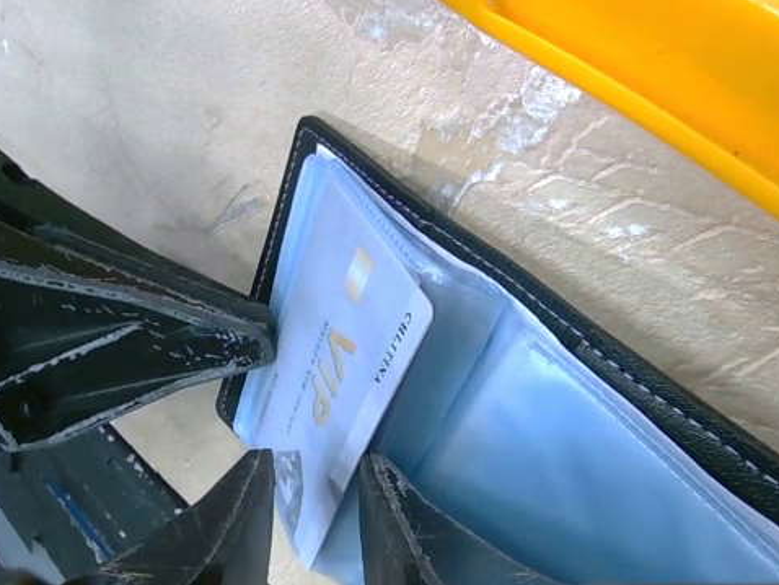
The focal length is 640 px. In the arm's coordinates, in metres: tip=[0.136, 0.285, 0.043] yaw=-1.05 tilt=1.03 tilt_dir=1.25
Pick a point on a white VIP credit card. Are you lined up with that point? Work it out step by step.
White VIP credit card: pixel (354, 313)
Going straight down, the gripper lands at: (327, 461)
Offset right in the image: about 0.007 m
Offset up in the image: about 0.035 m
Image right, in the arm's axes = (cos(yaw), sin(yaw)) = (cos(-1.05), sin(-1.05)) = (0.498, -0.867)
Image up, in the arm's axes = (-sin(yaw), cos(yaw)) = (0.867, 0.498)
Move = offset right * image right + offset up * image up = 0.007 * (0.498, -0.867) + 0.035 * (0.867, 0.498) = (0.034, 0.011) m
Goal = tip + move = (0.136, 0.285) + (0.034, 0.011) = (0.170, 0.296) m
Distance to move = sqrt(0.034^2 + 0.011^2) = 0.036 m
Lined up (within 0.02 m)? 0.036 >= 0.02, so no
